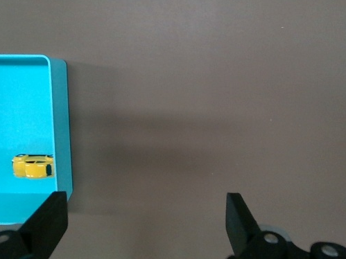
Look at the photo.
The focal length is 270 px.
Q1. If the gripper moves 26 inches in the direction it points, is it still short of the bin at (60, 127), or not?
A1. Nope

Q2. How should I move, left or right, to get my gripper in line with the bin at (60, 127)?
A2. left

